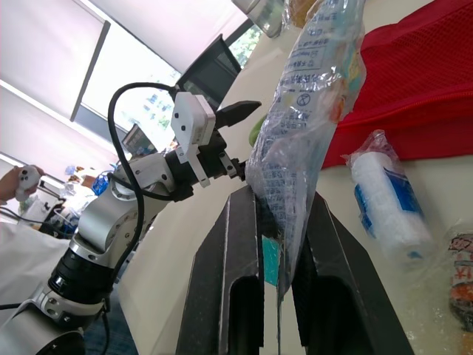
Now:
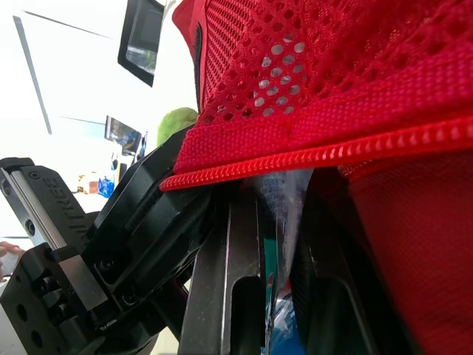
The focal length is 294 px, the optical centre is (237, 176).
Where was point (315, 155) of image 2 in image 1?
moved
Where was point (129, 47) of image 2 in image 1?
[188, 81]
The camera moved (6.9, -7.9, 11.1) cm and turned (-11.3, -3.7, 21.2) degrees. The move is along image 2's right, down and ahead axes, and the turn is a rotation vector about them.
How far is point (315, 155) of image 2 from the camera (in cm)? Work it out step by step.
In image 1: it moved, so can't triangulate
Estimated depth ≈ 5.6 cm
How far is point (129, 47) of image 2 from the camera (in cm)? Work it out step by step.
In image 1: (188, 81)
Lens distortion: small
Without the rotation = (188, 81) rotated by (11.3, 3.7, -21.2) degrees = (160, 38)
Parallax in x = 160 - 129 = 31 px
Pixels from centre = 160 - 237 = -77 px
Depth = (focal length · move right - pixels from centre · move ahead) / parallax = (294 · 6.9 - (-77) · 11.1) / 31 = (2028.6 - (-854.7)) / 31 = 2883.3 / 31 = 93.0 cm
